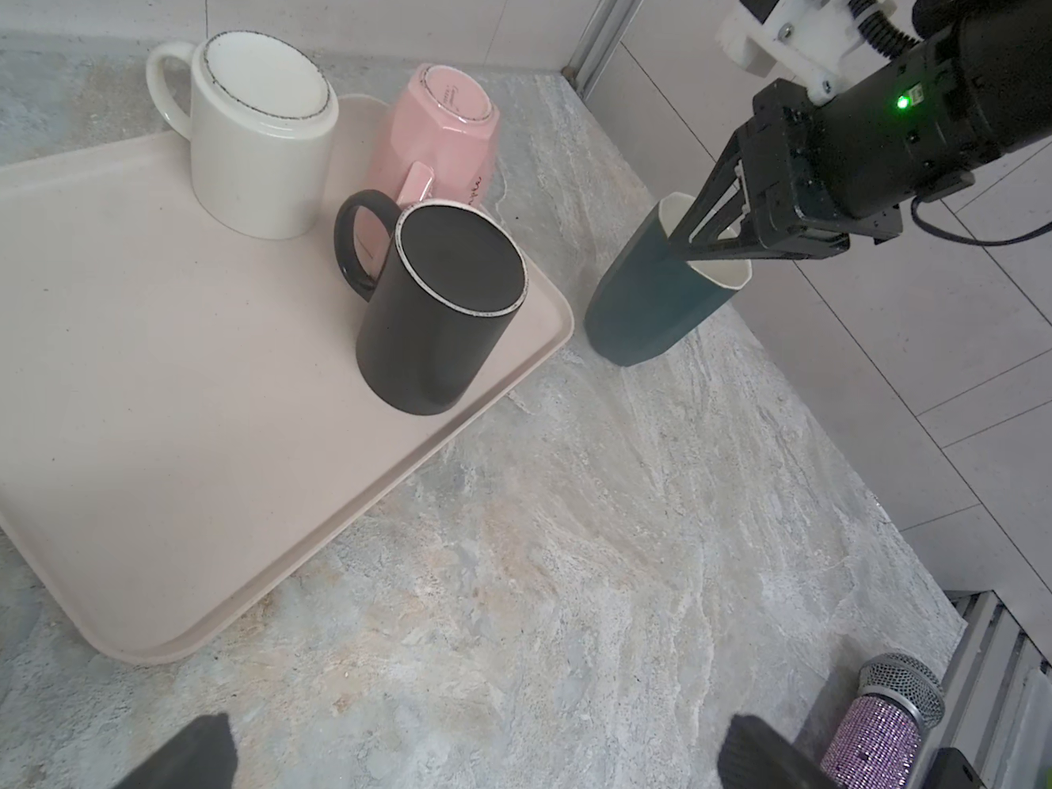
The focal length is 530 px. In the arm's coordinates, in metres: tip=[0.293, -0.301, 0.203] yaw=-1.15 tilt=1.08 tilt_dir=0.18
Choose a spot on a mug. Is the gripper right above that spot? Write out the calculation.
Mug: pixel (257, 127)
Spot straight below the gripper: (312, 767)
Error right in the image ≈ -0.090 m
Error up in the image ≈ 0.286 m
Image right, in the arm's axes = (cos(yaw), sin(yaw)) = (cos(-1.15), sin(-1.15)) = (0.408, -0.913)
Image up, in the arm's axes = (-sin(yaw), cos(yaw)) = (0.913, 0.408)
Move = error right · image right + error up · image up = -0.090 · (0.408, -0.913) + 0.286 · (0.913, 0.408) = (0.224, 0.199) m
New position = tip + move = (0.293, -0.301) + (0.224, 0.199) = (0.517, -0.102) m
Distance to move = √(0.224² + 0.199²) = 0.300 m
Lined up (within 0.02 m)? 0.300 ≥ 0.02, so no
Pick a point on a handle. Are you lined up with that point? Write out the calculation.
Handle: pixel (373, 200)
Spot straight below the gripper: (312, 767)
Error right in the image ≈ -0.022 m, after correcting for the viewing angle (in raw pixels, the point is right of the landing spot)
Error up in the image ≈ 0.263 m
Image right, in the arm's axes = (cos(yaw), sin(yaw)) = (cos(-1.15), sin(-1.15)) = (0.408, -0.913)
Image up, in the arm's axes = (-sin(yaw), cos(yaw)) = (0.913, 0.408)
Move = error right · image right + error up · image up = -0.022 · (0.408, -0.913) + 0.263 · (0.913, 0.408) = (0.231, 0.127) m
New position = tip + move = (0.293, -0.301) + (0.231, 0.127) = (0.524, -0.174) m
Distance to move = √(0.231² + 0.127²) = 0.264 m
Lined up (within 0.02 m)? 0.264 ≥ 0.02, so no
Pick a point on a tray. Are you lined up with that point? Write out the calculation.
Tray: pixel (115, 352)
Spot straight below the gripper: (312, 767)
Error right in the image ≈ -0.134 m
Error up in the image ≈ 0.180 m
Image right, in the arm's axes = (cos(yaw), sin(yaw)) = (cos(-1.15), sin(-1.15)) = (0.408, -0.913)
Image up, in the arm's axes = (-sin(yaw), cos(yaw)) = (0.913, 0.408)
Move = error right · image right + error up · image up = -0.134 · (0.408, -0.913) + 0.180 · (0.913, 0.408) = (0.110, 0.196) m
New position = tip + move = (0.293, -0.301) + (0.110, 0.196) = (0.403, -0.105) m
Distance to move = √(0.110² + 0.196²) = 0.225 m
Lined up (within 0.02 m)? 0.225 ≥ 0.02, so no
